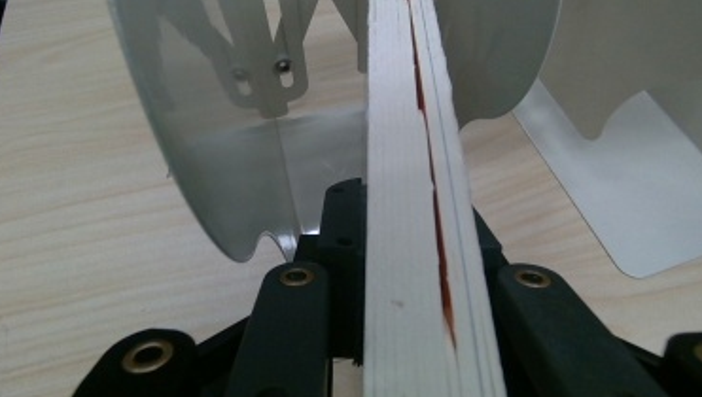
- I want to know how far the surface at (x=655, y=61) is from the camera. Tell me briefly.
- Approximately 159 mm.
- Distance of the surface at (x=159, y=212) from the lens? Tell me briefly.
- Roughly 213 mm from the viewpoint.
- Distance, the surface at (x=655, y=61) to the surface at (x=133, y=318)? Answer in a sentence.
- It's about 246 mm.
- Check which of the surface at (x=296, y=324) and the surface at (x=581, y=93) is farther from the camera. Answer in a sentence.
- The surface at (x=581, y=93) is further.
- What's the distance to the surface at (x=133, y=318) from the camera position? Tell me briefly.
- 187 mm from the camera.
